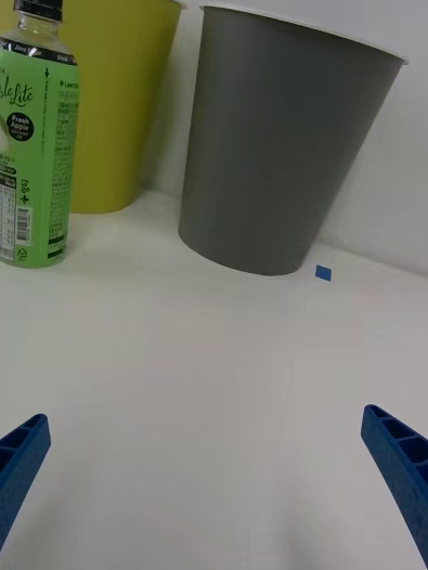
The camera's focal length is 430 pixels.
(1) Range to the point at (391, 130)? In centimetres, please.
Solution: Approximately 52.9 cm.
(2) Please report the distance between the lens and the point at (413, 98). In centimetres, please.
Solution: Approximately 50.8 cm.
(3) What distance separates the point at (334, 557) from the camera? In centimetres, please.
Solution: Approximately 20.2 cm.
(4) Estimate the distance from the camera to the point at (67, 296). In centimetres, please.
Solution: Approximately 33.9 cm.
